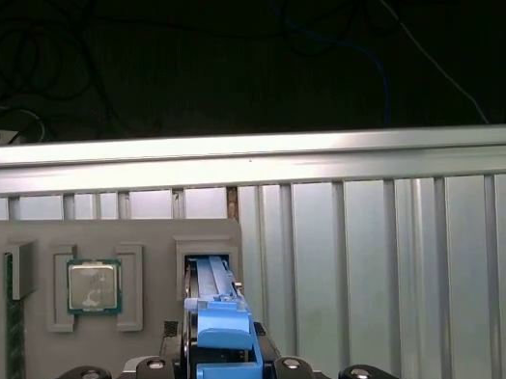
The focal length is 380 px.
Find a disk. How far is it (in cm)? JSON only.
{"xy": [223, 340], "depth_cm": 12.4}
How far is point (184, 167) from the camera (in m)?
0.283
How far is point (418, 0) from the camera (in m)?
1.127
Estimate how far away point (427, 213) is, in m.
0.290
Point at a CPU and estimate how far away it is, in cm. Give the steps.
Position in the image: (93, 287)
Endpoints: (67, 287), (120, 286)
Size in pixels = √((120 − 67)² + (287 − 286)²) = 53 px
Physical size ≈ 3.6 cm
Depth = focal length × physical size / size in pixels = 380 × 3.6 / 53 = 25.8 cm
